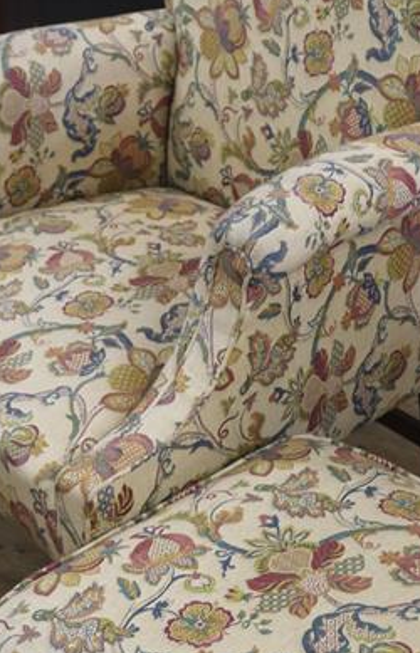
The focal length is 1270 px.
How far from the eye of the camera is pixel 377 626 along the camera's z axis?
38.4 inches

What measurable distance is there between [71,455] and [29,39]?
61 centimetres

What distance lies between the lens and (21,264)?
4.81 ft

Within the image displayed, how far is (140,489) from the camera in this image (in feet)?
3.83

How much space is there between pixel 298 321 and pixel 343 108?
0.38 m

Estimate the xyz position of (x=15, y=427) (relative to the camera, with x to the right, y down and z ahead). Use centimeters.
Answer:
(-19, 10, 125)

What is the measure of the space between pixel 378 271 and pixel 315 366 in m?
0.11

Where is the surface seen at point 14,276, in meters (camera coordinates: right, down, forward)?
(-0.22, -0.06, 1.45)

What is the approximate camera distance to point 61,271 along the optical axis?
1449mm

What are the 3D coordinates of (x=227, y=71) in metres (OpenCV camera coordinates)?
(0.02, -0.31, 1.58)

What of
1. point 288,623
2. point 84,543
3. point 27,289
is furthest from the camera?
point 27,289

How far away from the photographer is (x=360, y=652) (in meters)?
0.95

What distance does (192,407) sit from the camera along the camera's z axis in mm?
1171

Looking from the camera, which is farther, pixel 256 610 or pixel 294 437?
pixel 294 437

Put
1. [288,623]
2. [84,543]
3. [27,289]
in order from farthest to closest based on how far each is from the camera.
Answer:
[27,289] → [84,543] → [288,623]

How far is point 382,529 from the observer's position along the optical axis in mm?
1084

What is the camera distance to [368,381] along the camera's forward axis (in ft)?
4.36

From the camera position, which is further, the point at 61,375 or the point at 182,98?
the point at 182,98

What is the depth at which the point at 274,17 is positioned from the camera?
1515 mm

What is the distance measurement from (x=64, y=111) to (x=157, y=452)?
1.89 ft

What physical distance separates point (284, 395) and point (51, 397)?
0.24 metres

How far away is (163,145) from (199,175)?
75 millimetres

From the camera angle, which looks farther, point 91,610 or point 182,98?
point 182,98
